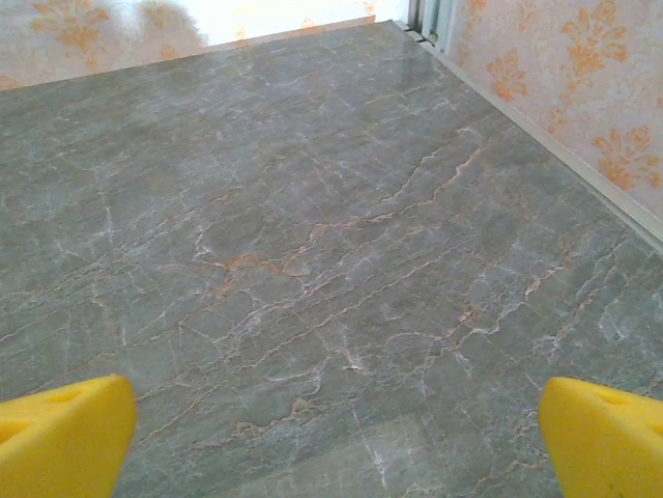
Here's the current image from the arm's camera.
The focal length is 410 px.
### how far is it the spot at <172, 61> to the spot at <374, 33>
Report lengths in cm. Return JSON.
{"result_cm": 19.3}

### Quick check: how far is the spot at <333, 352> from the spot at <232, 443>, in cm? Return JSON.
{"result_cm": 5.3}

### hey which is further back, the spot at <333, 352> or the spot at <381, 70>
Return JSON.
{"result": "spot at <381, 70>"}

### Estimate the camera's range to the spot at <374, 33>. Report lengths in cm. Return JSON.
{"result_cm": 39.4}

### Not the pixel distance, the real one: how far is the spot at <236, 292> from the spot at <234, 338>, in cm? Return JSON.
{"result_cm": 2.5}

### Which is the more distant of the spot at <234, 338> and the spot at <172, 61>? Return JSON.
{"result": "spot at <172, 61>"}

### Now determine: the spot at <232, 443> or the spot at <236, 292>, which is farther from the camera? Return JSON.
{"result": "spot at <236, 292>"}

